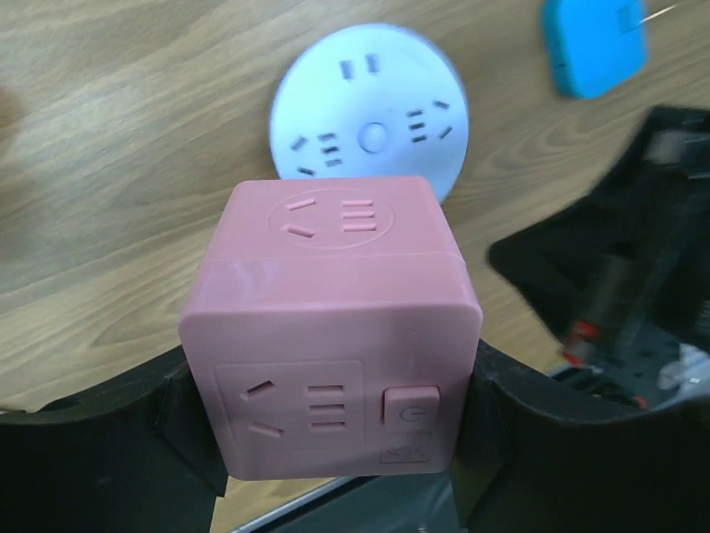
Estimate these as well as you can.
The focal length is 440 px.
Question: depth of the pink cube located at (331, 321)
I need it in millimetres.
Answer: About 85 millimetres.

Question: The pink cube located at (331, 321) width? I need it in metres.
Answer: Probably around 0.060 metres.

